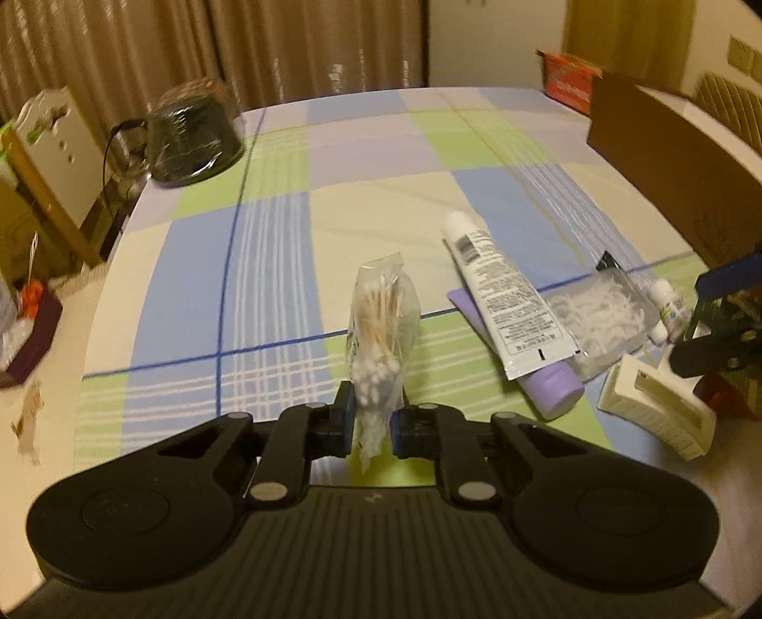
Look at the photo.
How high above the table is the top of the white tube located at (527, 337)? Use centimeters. 3.2 centimetres
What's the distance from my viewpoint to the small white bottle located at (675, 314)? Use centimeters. 19.2 centimetres
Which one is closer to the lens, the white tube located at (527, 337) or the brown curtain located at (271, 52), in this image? the white tube
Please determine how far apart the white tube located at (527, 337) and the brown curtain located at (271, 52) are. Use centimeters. 139.7 centimetres
